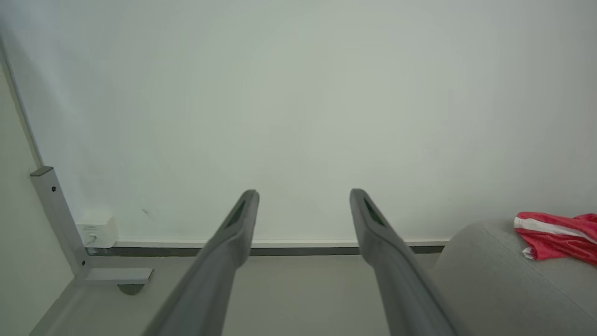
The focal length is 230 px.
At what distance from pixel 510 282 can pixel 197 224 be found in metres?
0.84

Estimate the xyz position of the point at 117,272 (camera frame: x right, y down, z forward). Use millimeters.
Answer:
(-510, 263, 618)

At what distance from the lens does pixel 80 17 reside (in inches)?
18.43

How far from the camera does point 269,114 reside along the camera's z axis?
618 mm

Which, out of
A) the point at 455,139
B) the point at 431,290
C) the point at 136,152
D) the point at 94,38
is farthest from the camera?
the point at 455,139

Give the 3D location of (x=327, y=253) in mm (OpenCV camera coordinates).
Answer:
(110, 282, 863)

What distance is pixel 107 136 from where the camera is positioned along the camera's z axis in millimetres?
587

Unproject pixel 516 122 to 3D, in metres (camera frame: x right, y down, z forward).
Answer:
(0.722, -0.187, 0.720)

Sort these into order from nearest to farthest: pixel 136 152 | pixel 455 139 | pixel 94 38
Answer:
1. pixel 94 38
2. pixel 136 152
3. pixel 455 139

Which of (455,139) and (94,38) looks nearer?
(94,38)

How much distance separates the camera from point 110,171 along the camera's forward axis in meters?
0.63

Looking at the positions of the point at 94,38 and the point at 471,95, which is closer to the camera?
the point at 94,38

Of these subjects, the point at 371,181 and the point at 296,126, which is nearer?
the point at 296,126

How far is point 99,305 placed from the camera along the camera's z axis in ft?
1.97

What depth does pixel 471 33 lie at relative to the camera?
0.58m

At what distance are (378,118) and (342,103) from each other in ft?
0.40

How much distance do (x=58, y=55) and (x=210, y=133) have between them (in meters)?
0.38

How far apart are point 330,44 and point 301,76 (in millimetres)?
103

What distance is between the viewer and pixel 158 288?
0.67m

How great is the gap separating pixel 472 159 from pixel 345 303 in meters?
0.65

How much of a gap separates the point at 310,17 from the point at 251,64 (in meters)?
0.18

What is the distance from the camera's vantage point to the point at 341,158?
0.70 m

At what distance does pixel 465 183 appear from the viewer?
31.76 inches
